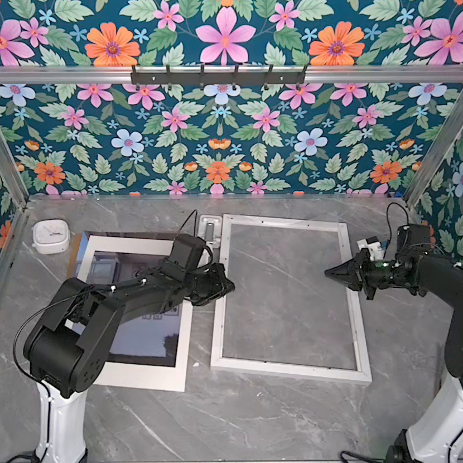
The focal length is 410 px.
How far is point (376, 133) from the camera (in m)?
1.09
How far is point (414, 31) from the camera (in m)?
0.89
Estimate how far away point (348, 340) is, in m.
0.93
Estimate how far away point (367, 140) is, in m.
1.11
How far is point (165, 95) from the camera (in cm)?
100.7
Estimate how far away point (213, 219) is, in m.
1.14
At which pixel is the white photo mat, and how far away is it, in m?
(166, 379), 0.901 m
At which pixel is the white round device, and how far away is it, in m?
(51, 235), 1.089 m
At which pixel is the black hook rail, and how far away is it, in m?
(168, 78), 0.938 m
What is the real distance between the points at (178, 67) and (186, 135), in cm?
19.0
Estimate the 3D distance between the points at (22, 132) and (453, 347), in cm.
105.2
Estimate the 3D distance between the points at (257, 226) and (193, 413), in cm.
51.9
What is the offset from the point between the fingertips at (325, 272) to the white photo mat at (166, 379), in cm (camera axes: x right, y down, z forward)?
-36.5, 23.1, -4.7
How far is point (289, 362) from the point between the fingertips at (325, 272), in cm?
22.2
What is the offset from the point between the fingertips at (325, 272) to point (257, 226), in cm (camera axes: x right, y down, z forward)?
-12.8, -11.0, 18.8
